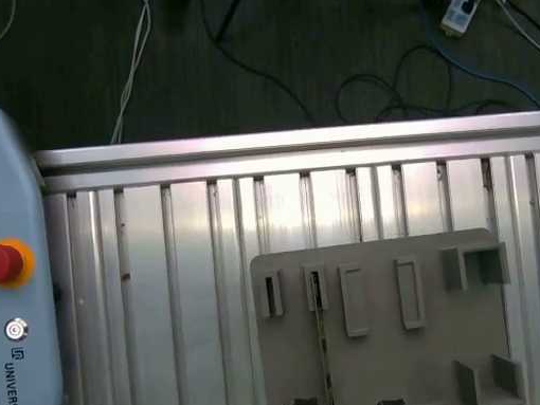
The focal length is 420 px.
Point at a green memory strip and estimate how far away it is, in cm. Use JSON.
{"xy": [324, 359], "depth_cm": 34.3}
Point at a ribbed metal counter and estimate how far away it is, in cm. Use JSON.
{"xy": [145, 316], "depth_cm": 35.2}
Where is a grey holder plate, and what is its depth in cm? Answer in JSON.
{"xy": [430, 359], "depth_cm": 35.2}
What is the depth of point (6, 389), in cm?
30.9
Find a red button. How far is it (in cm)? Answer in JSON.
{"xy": [6, 263], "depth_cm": 29.1}
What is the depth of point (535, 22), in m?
1.234
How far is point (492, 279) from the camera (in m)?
0.338
